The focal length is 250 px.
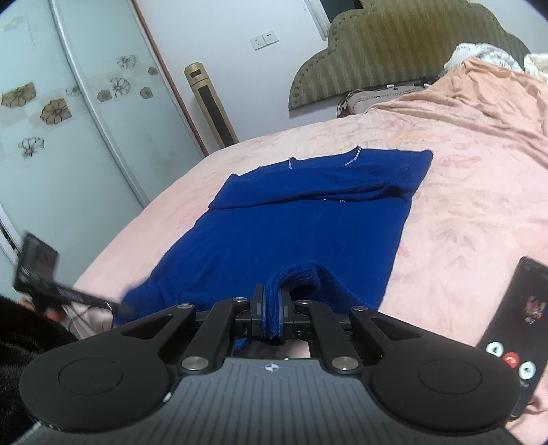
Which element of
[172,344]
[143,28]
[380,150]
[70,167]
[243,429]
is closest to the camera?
[243,429]

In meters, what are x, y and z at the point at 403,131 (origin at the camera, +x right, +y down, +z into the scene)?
(0.334, -0.246, 0.546)

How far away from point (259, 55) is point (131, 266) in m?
1.56

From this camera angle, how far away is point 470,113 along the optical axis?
0.44m

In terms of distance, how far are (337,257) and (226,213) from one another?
0.958 ft

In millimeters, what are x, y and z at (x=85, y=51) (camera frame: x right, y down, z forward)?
(-1056, -1011, 887)

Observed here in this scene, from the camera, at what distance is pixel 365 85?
54.44 inches

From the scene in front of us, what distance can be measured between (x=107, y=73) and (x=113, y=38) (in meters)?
0.33

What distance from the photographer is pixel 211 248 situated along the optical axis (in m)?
0.42

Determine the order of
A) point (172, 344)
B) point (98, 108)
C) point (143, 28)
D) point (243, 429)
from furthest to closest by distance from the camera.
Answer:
point (143, 28) > point (98, 108) > point (172, 344) > point (243, 429)

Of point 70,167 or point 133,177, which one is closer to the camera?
point 70,167

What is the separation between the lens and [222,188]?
62.7cm

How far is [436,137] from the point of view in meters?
0.46

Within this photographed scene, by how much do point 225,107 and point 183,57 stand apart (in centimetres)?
52.9

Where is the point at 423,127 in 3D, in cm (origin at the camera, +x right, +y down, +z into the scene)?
(38.2, -25.5, 52.1)

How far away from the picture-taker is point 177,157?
1.61 m

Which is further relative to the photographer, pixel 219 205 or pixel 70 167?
pixel 70 167

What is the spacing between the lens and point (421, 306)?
20.5cm

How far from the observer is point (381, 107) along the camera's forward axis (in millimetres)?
765

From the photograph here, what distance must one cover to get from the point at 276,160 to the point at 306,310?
641 millimetres

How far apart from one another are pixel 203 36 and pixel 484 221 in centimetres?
191.5

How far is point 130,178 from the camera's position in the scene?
119.2 cm

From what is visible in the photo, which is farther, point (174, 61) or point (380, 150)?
point (174, 61)
